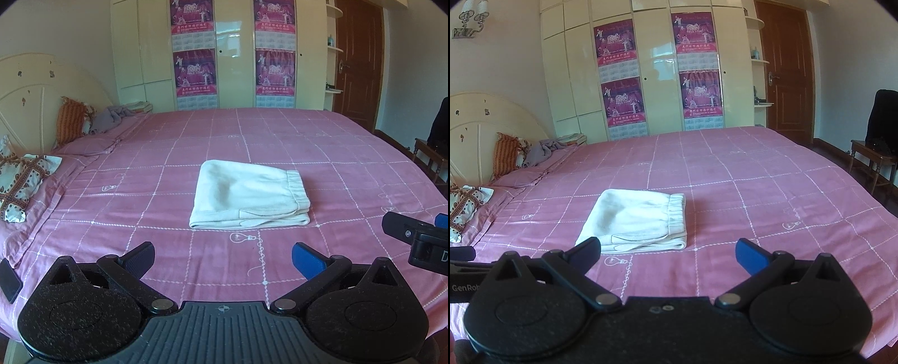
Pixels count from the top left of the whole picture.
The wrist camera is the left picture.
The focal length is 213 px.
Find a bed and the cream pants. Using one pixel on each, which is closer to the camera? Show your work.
Bed: pixel (308, 134), depth ≈ 95.5 cm
Cream pants: pixel (249, 194), depth ≈ 54.5 cm
Comparison: 54.5 < 95.5
Answer: cream pants
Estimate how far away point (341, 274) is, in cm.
7.8
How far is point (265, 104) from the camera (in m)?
1.900
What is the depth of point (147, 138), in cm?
98.1
